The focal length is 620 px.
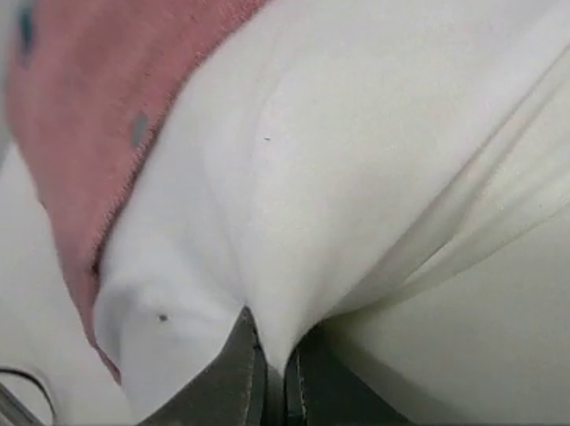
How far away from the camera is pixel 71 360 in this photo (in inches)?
21.28

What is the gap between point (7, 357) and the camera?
0.590m

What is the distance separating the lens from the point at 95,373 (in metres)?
0.520

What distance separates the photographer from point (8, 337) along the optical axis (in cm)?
59.7

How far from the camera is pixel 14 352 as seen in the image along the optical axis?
23.09 inches

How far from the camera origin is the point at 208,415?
0.083 metres

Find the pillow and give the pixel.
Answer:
(435,128)

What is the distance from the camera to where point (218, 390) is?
93mm
